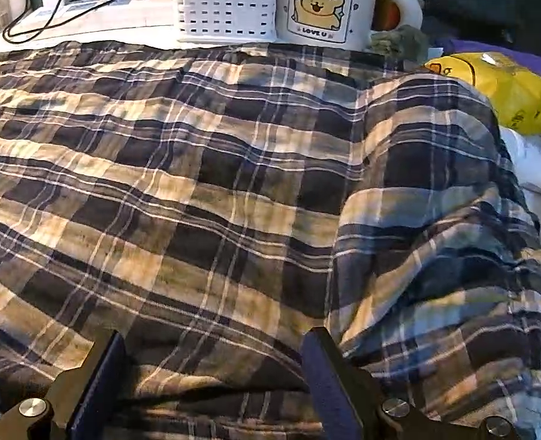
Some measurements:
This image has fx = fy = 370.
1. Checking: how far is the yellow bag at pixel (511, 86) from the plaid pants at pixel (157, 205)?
Best guess: 24.2 cm.
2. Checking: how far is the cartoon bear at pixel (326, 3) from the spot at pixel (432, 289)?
Best guess: 27.3 cm.
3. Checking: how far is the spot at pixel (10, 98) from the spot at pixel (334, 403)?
Best guess: 25.5 cm.
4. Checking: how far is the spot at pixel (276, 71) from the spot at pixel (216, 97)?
Best guess: 3.9 cm.
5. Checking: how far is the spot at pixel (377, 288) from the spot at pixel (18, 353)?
Best guess: 12.7 cm.
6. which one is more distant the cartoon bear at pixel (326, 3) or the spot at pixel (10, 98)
The cartoon bear at pixel (326, 3) lies farther out.
